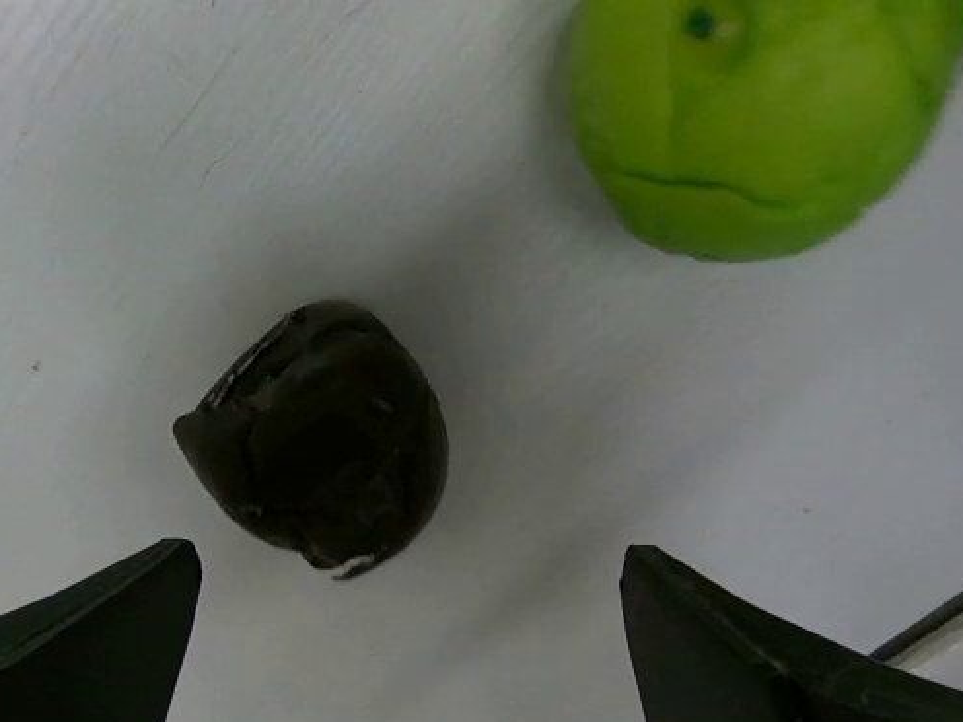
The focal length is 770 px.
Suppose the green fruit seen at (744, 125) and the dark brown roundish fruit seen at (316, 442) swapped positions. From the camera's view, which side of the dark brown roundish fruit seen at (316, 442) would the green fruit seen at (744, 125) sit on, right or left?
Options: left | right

left

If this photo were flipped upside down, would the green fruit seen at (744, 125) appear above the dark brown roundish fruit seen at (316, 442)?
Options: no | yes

no

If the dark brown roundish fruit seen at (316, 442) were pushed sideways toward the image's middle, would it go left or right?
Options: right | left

right

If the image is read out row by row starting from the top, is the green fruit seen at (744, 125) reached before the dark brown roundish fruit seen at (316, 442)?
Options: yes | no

yes

